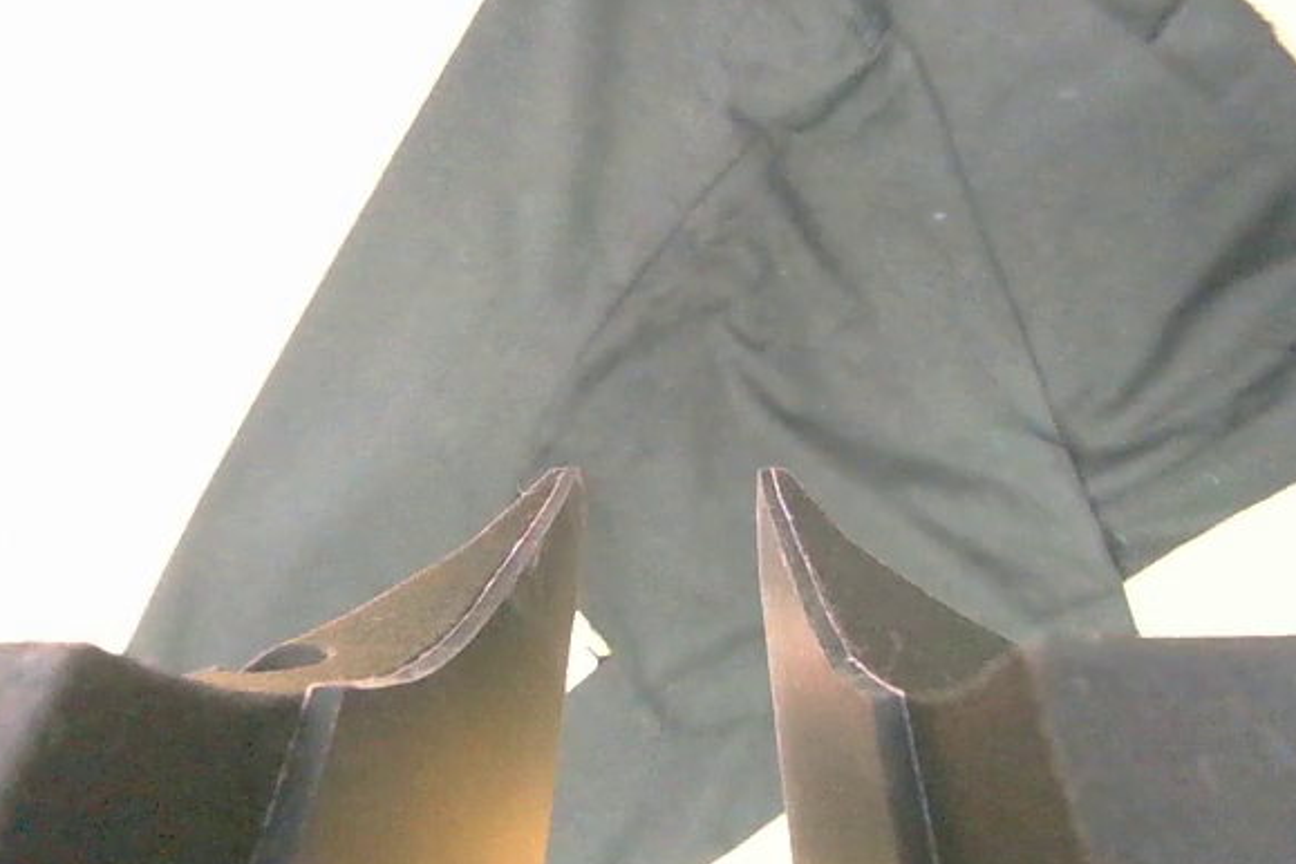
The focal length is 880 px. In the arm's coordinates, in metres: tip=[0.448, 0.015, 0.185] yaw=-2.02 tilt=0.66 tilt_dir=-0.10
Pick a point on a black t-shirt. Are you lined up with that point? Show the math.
Black t-shirt: pixel (878, 236)
Going straight down, the gripper lands at: (807, 312)
Gap right in the picture ≈ 0.023 m
Gap up in the picture ≈ 0.026 m
Picture right, in the arm's axes = (cos(yaw), sin(yaw)) = (cos(-2.02), sin(-2.02)) = (-0.434, -0.901)
Picture up, in the arm's axes = (-sin(yaw), cos(yaw)) = (0.901, -0.434)
Move = gap right × picture right + gap up × picture up = 0.023 × (-0.434, -0.901) + 0.026 × (0.901, -0.434) = (0.013, -0.032) m
Goal = tip + move = (0.448, 0.015) + (0.013, -0.032) = (0.461, -0.017) m
Length of the move = √(0.013² + (-0.032)²) = 0.035 m
Lined up (within 0.02 m)? 0.035 ≥ 0.02, so no
